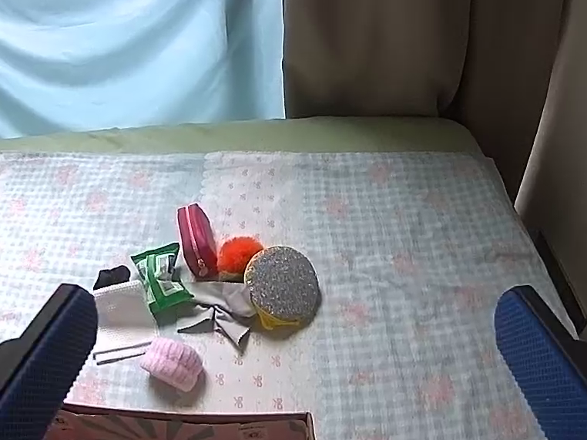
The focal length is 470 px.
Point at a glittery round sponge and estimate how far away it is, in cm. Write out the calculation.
Position in the image: (285, 291)
Opposite edges: (270, 246), (295, 324)
Size in pixels = sqrt((295 - 270)**2 + (324 - 246)**2) = 82 px
Physical size ~ 11.1 cm
Depth = focal length * physical size / size in pixels = 470 * 11.1 / 82 = 63.6 cm
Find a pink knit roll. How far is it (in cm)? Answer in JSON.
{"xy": [169, 361], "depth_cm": 51.8}
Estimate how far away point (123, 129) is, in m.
0.99
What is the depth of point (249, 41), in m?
1.14
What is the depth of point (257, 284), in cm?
60.2
